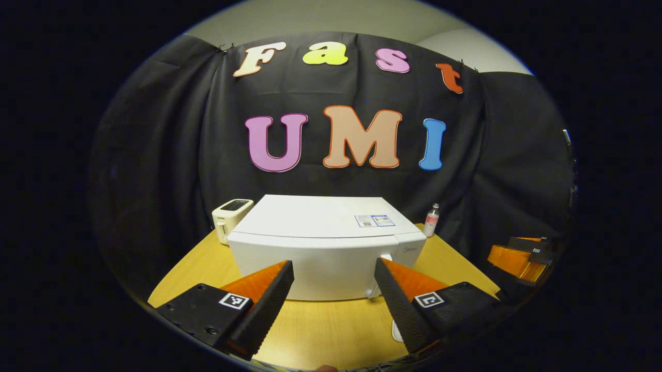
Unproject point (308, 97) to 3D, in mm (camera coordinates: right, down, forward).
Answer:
(-99, -471, 633)

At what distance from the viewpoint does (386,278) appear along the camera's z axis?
11.3cm

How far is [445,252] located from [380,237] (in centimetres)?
47.6

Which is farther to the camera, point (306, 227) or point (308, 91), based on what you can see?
point (308, 91)

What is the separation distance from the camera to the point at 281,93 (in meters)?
0.63

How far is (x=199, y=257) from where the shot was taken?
1.350ft

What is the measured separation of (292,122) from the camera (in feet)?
2.15

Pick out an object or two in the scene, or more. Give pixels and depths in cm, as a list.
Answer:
- white toaster-like box [231, 217]: 52.0 cm
- small bottle [431, 219]: 60.0 cm
- white microwave [321, 243]: 26.8 cm

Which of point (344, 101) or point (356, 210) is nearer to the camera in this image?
point (356, 210)

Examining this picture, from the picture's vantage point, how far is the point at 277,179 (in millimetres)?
737

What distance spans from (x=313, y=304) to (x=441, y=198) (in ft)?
2.59

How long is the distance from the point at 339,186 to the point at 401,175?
0.29 m

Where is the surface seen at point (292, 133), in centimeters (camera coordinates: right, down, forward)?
(-16.4, -27.7, 66.9)

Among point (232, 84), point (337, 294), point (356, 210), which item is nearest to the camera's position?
point (337, 294)

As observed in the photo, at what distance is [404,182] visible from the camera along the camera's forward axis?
2.342 ft

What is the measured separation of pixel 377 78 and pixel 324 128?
39.5 cm

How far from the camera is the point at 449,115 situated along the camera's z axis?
2.035 feet

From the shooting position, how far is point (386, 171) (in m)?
0.70
